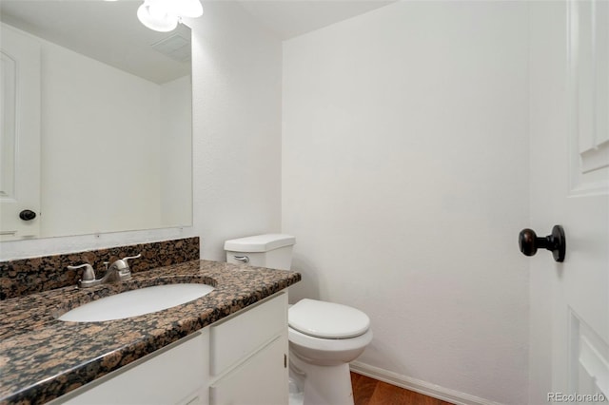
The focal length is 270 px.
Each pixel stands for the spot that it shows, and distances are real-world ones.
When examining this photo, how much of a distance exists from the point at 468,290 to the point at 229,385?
4.17ft

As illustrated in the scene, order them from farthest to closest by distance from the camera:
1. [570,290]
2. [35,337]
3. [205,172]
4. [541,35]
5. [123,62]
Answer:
[205,172]
[123,62]
[541,35]
[35,337]
[570,290]

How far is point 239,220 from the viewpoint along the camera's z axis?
1.58 meters

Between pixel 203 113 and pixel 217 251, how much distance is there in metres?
0.72

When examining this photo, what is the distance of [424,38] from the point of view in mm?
1502

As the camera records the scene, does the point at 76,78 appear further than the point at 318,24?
No

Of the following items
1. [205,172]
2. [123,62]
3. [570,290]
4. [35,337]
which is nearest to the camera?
[570,290]

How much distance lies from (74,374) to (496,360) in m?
1.70

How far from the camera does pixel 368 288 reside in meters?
1.65

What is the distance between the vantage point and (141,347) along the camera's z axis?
486mm

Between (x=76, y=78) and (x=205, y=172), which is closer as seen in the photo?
(x=76, y=78)

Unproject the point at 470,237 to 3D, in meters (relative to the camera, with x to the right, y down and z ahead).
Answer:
(0.87, 0.18, 1.40)

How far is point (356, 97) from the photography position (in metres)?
1.69

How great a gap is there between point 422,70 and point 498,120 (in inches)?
19.1

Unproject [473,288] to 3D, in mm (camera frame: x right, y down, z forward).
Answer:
(882, 450, 1391)

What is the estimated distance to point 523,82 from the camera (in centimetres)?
129

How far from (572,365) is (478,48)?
1501mm

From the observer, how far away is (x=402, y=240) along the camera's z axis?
156 cm

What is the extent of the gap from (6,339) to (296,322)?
100 centimetres

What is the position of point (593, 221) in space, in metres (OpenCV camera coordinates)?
(0.38, 0.02, 0.35)

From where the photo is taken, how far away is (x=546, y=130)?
0.84 meters

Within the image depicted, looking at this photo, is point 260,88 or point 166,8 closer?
point 166,8

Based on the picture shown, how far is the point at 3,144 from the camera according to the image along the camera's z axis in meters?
0.75
